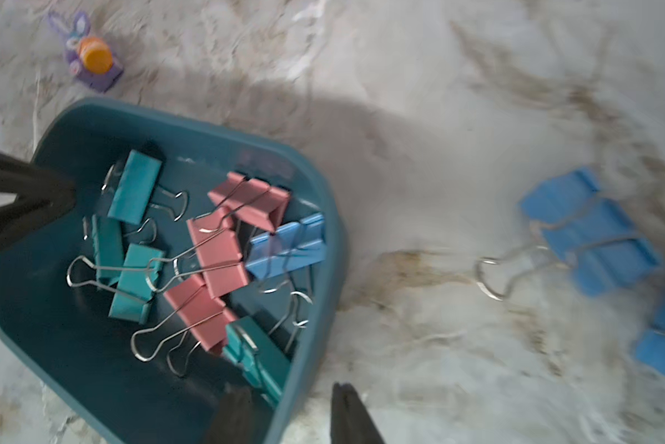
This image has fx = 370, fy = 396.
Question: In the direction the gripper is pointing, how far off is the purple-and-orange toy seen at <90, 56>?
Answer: 281mm

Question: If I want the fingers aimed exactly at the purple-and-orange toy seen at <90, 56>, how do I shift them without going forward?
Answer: Left: 180mm, up: 39mm

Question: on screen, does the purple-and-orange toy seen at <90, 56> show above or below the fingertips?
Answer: Above

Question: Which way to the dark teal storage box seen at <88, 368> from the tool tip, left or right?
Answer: Left

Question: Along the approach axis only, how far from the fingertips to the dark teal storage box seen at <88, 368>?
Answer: 106mm

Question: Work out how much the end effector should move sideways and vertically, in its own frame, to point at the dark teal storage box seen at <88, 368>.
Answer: Left: 134mm, down: 118mm

